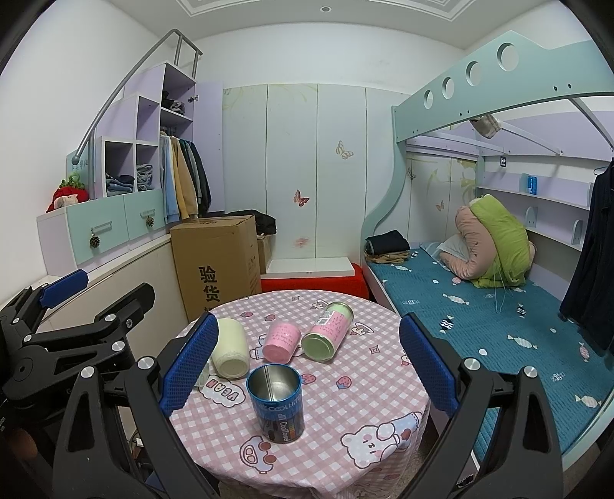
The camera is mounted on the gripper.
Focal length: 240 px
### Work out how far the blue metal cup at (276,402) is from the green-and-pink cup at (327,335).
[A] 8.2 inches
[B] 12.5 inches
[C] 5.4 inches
A

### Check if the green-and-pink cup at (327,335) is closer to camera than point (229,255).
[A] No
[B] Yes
B

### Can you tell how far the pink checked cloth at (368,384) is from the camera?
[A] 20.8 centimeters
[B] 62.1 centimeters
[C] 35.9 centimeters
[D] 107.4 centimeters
C

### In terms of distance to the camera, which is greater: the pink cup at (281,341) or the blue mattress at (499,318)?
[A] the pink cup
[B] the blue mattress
B

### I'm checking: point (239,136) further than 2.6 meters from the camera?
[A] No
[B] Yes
A

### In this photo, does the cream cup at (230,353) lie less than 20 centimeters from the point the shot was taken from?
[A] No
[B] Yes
A

